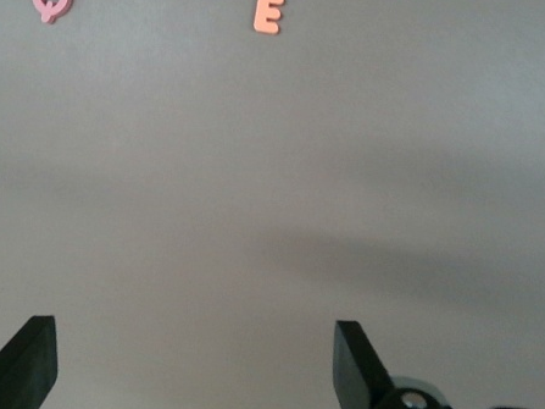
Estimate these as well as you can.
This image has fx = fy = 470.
- the orange letter at (x=266, y=15) fingertip range: 29.6 cm
- three-part TCP move to the pink letter at (x=49, y=9): 14.4 cm to the left, then 17.5 cm up, then 26.2 cm forward
